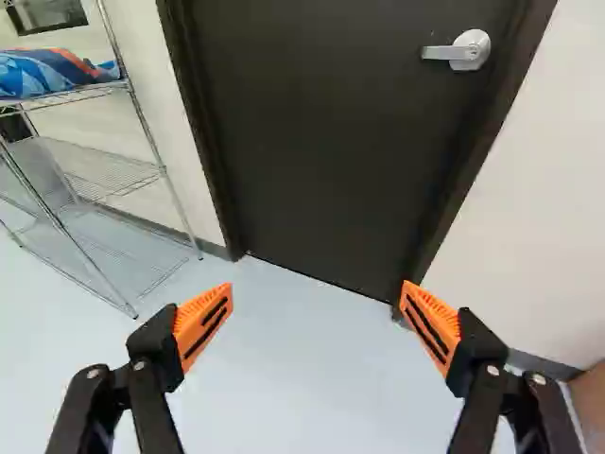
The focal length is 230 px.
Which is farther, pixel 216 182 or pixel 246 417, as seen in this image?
pixel 216 182

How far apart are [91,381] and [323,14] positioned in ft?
2.67

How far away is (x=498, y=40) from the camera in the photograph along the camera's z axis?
1.544 feet

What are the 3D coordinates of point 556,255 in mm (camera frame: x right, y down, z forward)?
(766, 60, 682)

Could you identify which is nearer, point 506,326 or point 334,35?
point 334,35

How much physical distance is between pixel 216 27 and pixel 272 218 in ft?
2.37

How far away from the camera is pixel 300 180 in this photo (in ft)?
3.06

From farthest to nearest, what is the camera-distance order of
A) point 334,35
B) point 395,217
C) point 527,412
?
1. point 395,217
2. point 334,35
3. point 527,412

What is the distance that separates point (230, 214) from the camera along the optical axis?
1.20 meters

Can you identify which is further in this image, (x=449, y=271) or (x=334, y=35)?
(x=449, y=271)

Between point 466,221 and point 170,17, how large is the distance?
113.0 centimetres

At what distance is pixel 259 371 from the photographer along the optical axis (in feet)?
2.95

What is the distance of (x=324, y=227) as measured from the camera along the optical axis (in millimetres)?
1029

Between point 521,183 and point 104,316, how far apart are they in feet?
5.66

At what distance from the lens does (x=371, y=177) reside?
2.606 feet

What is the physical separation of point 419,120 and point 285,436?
3.542 ft

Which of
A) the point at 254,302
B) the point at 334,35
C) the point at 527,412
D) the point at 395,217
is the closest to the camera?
the point at 527,412

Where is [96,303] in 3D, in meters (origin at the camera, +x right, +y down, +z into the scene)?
(-1.081, 0.337, 1.125)

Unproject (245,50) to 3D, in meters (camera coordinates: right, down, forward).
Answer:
(-0.208, -0.596, 0.715)

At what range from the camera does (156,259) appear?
136.5 cm

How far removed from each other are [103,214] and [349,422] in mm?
2141

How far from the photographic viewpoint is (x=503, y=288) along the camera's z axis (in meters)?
0.81

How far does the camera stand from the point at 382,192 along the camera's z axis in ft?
2.67
